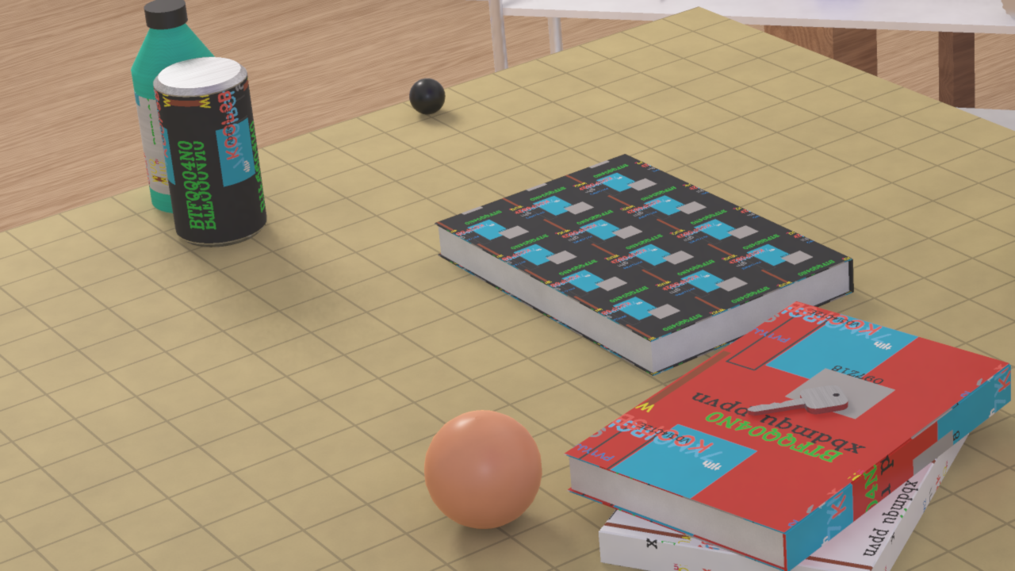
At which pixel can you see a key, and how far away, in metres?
(809, 401), 1.471 metres

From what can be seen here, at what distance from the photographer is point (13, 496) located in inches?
61.01

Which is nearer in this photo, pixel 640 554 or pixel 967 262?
pixel 640 554

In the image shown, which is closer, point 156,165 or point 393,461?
point 393,461

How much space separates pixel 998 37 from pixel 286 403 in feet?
10.599

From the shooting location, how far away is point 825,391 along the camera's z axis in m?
1.480

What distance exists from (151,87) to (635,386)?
46.9 cm

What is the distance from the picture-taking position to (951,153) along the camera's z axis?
188.6 centimetres

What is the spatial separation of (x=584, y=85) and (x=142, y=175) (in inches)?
96.01

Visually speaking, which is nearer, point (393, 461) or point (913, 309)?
point (393, 461)

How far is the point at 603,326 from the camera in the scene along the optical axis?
165.2 cm

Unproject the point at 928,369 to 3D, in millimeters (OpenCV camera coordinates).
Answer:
(244, 49, 1500)

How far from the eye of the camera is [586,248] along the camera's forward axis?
1734 mm

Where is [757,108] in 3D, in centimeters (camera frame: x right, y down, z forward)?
(19.2, -13.6, 199.2)

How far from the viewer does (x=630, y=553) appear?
141.6 cm

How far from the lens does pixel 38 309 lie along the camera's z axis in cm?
177.8

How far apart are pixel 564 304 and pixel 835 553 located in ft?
1.178

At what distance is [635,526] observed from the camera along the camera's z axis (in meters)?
1.419
